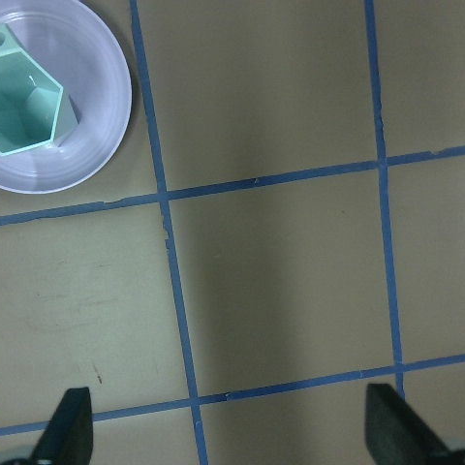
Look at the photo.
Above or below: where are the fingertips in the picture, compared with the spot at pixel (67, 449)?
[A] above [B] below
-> A
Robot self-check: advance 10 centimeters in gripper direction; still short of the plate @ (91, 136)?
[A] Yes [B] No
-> A
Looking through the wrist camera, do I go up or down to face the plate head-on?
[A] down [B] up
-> B
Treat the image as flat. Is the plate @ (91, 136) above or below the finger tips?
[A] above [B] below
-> A
